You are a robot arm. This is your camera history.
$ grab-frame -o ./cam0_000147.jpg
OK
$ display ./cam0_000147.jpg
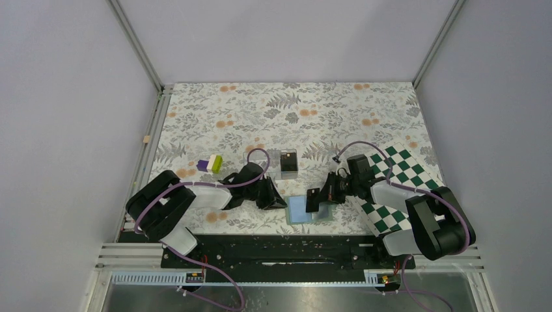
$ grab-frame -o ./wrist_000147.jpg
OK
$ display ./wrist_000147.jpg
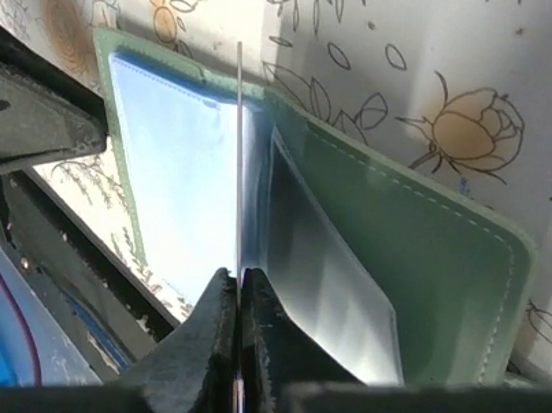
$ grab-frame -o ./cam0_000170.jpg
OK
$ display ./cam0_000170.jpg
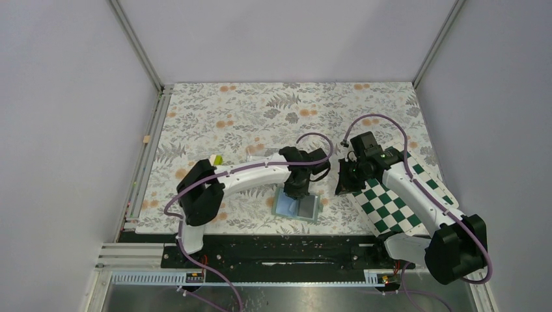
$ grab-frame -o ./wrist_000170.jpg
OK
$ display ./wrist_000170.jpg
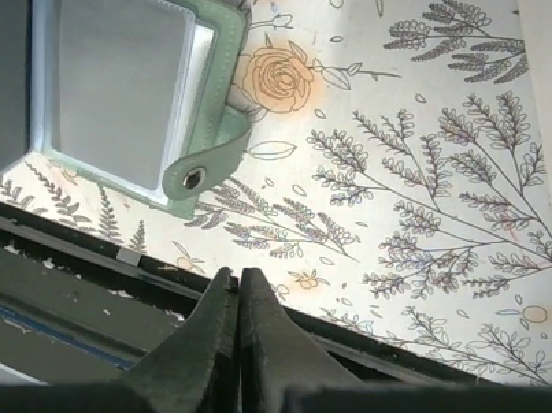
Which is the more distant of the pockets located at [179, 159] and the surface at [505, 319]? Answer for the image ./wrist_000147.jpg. The pockets located at [179, 159].
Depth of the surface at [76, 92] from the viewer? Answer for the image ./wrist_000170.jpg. 24.5 centimetres.
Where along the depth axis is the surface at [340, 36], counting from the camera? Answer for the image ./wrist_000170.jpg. 20.8 centimetres.
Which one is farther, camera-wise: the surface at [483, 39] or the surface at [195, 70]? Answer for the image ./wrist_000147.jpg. The surface at [195, 70].
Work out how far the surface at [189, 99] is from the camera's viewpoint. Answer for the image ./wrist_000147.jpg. 16.5 centimetres.
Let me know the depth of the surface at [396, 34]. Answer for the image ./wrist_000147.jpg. 11.9 centimetres.
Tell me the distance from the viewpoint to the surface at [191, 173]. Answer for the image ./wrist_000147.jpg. 18.3 centimetres.
